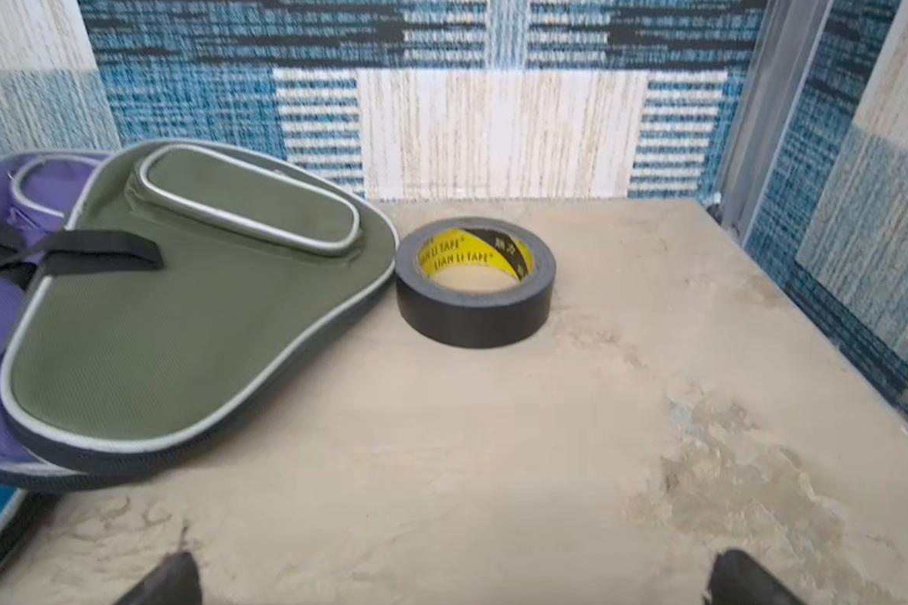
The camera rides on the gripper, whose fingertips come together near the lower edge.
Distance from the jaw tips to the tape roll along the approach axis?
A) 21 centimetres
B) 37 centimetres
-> A)
